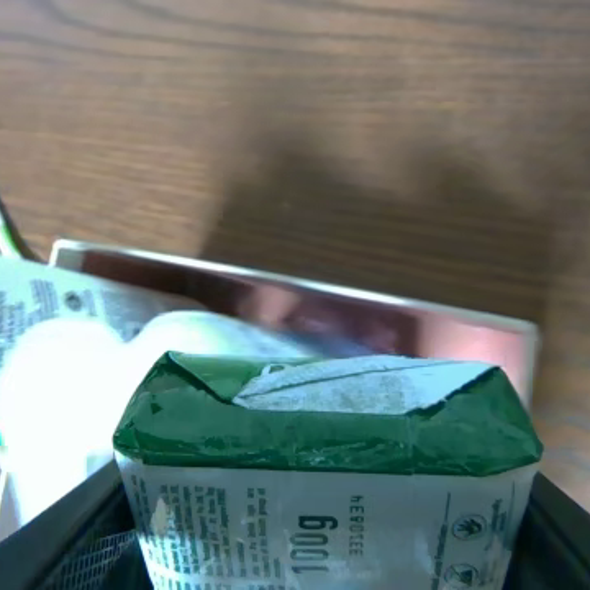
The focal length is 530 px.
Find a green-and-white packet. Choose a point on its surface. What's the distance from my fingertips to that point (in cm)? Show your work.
Where the fingertips would meet: pixel (316, 488), depth: about 9.5 cm
Green-and-white packet: pixel (323, 467), depth: about 6.6 cm
Ahead = object depth - fingertip depth = 6.6 - 9.5 = -2.9 cm
Right of the fingertips: about 0.1 cm
Down from the fingertips: about -1.3 cm
Straight-line distance = sqrt(ahead^2 + right^2 + down^2) = sqrt((-2.9)^2 + 0.1^2 + (-1.3)^2) = 3.2 cm
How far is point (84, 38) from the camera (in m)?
0.365
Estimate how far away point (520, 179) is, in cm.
23.8
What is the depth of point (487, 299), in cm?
23.8
